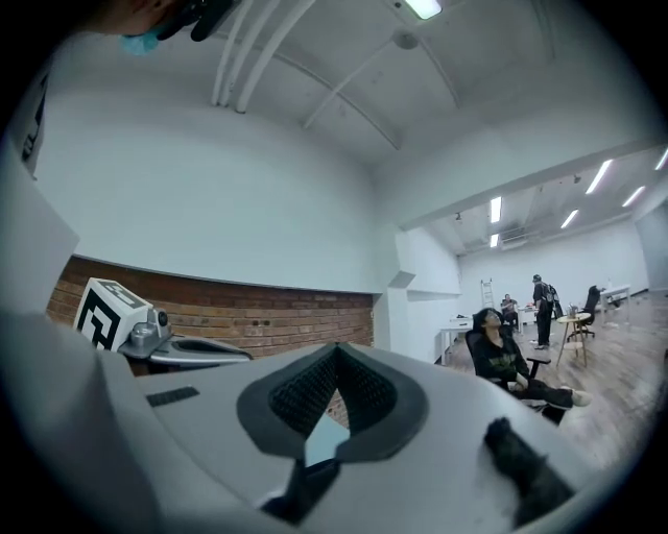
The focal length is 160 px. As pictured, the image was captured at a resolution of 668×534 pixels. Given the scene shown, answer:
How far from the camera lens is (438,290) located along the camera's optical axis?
293.3 cm

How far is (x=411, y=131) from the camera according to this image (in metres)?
1.53

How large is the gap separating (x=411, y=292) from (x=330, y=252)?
174.4cm

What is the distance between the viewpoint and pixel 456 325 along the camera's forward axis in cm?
278.6

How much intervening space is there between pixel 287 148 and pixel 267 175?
41.1 cm

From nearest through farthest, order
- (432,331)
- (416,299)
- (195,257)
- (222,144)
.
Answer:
(195,257)
(222,144)
(416,299)
(432,331)

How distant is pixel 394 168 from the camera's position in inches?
68.54

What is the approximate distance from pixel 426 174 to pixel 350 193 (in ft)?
2.81

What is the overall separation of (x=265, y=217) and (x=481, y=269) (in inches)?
267.93

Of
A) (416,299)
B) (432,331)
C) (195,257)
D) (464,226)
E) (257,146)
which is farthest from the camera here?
(464,226)

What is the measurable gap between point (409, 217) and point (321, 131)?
4.548 ft

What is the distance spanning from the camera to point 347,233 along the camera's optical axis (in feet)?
4.59

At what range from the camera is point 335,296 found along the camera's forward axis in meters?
1.32

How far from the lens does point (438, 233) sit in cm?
387.9

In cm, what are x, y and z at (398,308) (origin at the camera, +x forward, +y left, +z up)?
(158.8, -65.3, -44.9)

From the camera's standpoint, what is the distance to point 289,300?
105.0 cm

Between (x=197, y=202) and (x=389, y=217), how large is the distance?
5.782ft

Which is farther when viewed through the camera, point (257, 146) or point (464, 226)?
point (464, 226)

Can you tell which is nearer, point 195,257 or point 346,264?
point 195,257

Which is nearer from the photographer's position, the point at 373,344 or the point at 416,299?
the point at 373,344

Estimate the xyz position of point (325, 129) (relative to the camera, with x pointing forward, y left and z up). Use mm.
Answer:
(1447, 134, 1544)

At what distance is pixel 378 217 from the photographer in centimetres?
183.7

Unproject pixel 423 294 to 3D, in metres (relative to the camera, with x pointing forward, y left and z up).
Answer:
(2.665, -1.588, -0.524)
